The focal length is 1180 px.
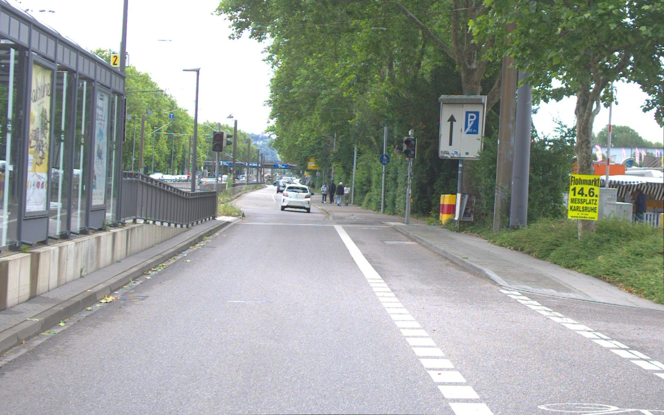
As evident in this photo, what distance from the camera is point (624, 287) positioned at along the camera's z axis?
18925 mm

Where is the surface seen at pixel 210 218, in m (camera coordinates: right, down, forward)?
(-3.56, 0.45, 35.41)

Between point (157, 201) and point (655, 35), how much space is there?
32.8ft

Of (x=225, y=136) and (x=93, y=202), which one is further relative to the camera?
(x=225, y=136)

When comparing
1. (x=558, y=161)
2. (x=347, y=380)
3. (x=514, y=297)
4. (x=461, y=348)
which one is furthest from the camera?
(x=558, y=161)

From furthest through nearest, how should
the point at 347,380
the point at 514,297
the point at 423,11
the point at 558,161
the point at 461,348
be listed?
the point at 423,11, the point at 558,161, the point at 514,297, the point at 461,348, the point at 347,380

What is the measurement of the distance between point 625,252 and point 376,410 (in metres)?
15.0

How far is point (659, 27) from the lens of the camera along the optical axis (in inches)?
804

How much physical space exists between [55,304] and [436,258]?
12522 mm

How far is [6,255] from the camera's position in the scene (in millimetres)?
11930

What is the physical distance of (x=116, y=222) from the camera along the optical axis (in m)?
18.6

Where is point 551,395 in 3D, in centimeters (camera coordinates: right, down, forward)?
(162, 140, 867)

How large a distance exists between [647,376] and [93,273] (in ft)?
28.8

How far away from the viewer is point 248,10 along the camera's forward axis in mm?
39248

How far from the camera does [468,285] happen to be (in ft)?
59.7

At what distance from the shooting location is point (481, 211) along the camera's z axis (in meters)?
37.5

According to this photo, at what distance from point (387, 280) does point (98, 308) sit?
5.91 meters

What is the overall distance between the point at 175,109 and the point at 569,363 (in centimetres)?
6521

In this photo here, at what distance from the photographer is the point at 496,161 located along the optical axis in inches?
1407

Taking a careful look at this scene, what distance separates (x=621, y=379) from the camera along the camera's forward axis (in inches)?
376

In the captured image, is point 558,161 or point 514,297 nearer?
point 514,297

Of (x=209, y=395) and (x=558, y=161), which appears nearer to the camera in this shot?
(x=209, y=395)

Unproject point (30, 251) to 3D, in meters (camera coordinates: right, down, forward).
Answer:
(-3.34, 0.54, 13.24)
